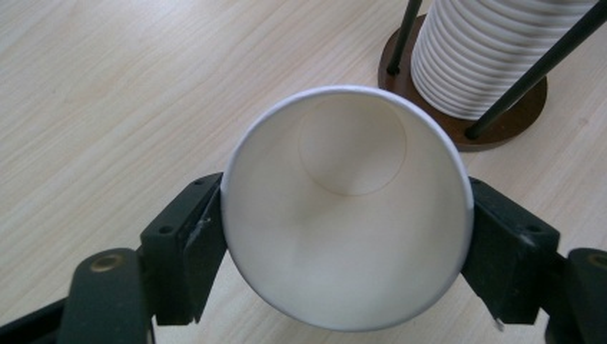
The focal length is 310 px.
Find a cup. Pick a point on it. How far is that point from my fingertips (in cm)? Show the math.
Where the fingertips would meet: pixel (330, 192), depth: about 11.4 cm
Cup: pixel (347, 192), depth: about 13.4 cm
Ahead = object depth - fingertip depth = 13.4 - 11.4 = 2.0 cm
Right of the fingertips: about 0.9 cm
Down from the fingertips: about 0.1 cm
Distance = sqrt(ahead^2 + right^2 + down^2) = sqrt(2.0^2 + 0.9^2 + 0.1^2) = 2.2 cm
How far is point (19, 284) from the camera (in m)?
0.17
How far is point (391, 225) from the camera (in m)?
0.10
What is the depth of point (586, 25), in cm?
10.7
